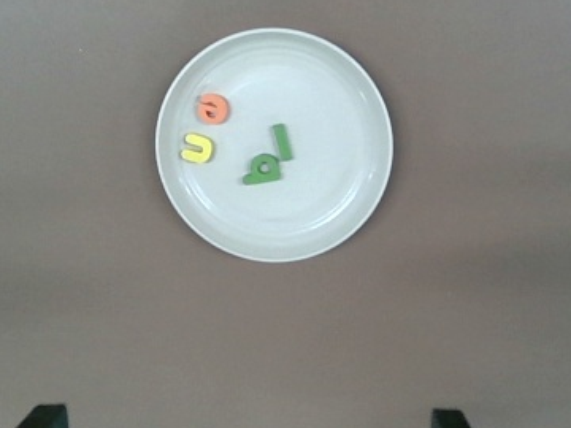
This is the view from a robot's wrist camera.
spatial distance the beige plate at column 330, row 213 to the surface at column 489, row 344	20.0 centimetres
camera-to-surface at column 489, row 344 distance	57.8 centimetres
Euclidean the surface at column 316, row 263–the surface at column 514, row 325	19.5 centimetres
Euclidean distance the surface at column 267, row 15 to the surface at column 528, row 227	29.6 centimetres
